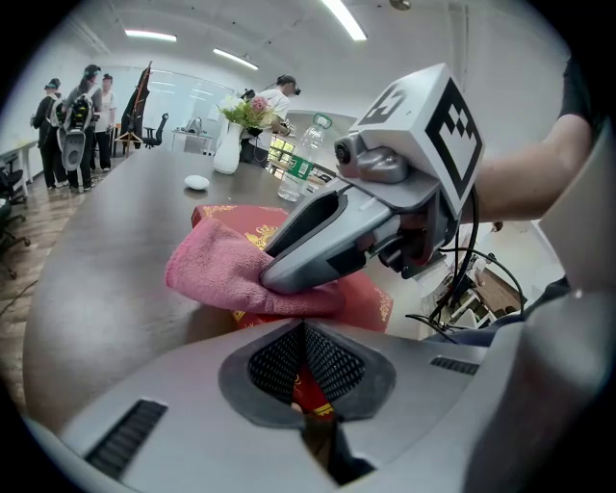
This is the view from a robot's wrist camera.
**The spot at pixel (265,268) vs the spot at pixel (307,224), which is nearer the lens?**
the spot at pixel (265,268)

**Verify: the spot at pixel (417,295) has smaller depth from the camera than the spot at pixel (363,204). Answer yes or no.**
no

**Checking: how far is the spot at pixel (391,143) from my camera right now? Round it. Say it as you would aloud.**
eight centimetres

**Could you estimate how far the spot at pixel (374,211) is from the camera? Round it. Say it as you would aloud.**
nine centimetres

